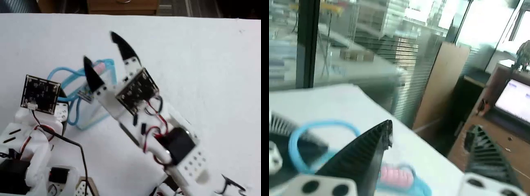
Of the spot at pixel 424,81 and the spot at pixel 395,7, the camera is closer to the spot at pixel 395,7.
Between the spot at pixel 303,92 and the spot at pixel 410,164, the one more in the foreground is the spot at pixel 410,164.
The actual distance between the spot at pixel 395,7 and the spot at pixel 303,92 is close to 61.8 centimetres.
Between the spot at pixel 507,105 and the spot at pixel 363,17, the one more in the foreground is the spot at pixel 363,17.
